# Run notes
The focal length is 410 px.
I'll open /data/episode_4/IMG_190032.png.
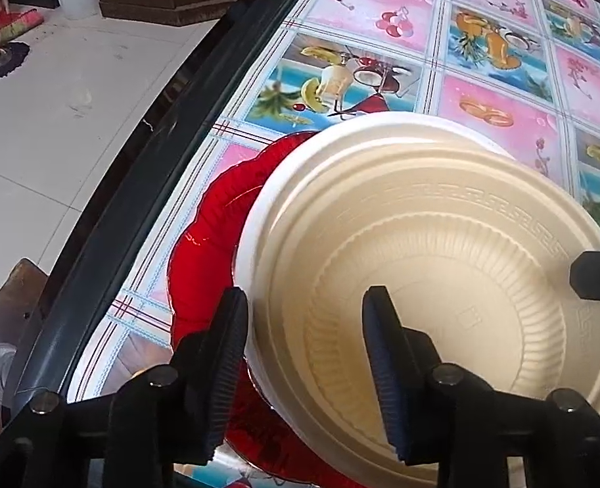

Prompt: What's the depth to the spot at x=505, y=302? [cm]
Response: Approx. 16.0 cm

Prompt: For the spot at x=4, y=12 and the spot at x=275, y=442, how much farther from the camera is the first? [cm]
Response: Approx. 124.4 cm

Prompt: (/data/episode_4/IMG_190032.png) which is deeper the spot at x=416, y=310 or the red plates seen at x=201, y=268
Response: The red plates seen at x=201, y=268

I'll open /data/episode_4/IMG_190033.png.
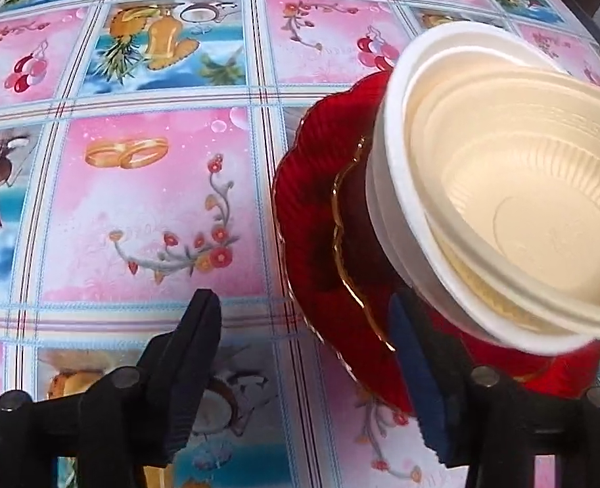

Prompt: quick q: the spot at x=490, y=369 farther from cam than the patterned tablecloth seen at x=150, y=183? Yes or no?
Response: No

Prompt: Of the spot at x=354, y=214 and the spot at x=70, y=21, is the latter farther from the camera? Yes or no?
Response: Yes

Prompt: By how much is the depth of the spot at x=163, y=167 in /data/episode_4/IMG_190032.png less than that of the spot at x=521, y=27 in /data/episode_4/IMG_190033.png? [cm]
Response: 9.8 cm

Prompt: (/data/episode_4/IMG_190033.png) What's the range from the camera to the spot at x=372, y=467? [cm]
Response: Approx. 17.3 cm

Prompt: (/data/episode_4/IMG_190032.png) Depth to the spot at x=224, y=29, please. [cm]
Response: Approx. 35.4 cm

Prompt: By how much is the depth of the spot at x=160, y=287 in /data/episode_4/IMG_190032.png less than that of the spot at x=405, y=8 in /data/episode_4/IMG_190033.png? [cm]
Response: 10.6 cm

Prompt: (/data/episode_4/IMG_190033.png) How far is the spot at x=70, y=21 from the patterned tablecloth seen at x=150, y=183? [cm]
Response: Approx. 20.9 cm

